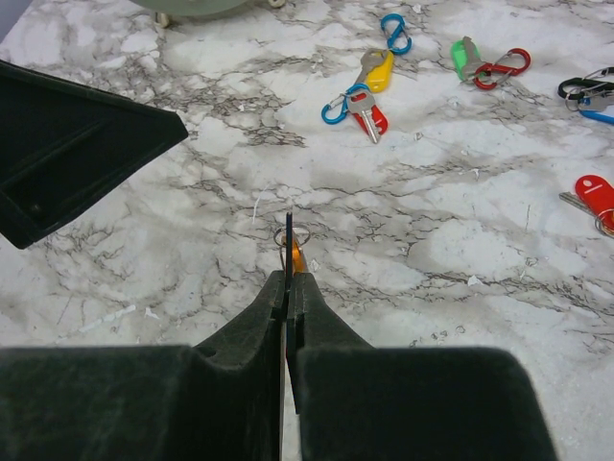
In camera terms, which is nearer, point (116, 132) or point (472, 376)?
point (472, 376)

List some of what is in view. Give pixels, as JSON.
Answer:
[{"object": "thin wire keyring", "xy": [292, 242]}]

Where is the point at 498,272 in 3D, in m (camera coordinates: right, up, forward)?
(0.139, -0.029, 0.276)

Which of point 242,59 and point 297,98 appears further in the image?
point 242,59

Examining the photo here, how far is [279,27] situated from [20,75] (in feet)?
1.13

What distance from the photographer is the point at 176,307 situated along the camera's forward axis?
0.34 m

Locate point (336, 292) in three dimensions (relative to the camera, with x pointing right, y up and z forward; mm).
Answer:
(22, -48, 303)

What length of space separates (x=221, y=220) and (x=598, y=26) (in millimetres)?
372

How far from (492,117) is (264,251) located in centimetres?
22.6

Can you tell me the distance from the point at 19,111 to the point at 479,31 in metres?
0.37

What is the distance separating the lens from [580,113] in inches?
11.76

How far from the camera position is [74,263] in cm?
38.4

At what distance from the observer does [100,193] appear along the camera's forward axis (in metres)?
0.16

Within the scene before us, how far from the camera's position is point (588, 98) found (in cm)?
29.8

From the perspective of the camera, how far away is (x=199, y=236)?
1.165 ft

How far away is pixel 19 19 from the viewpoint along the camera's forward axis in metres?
0.57

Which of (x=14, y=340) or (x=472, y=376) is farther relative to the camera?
(x=14, y=340)

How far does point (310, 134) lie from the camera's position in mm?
361
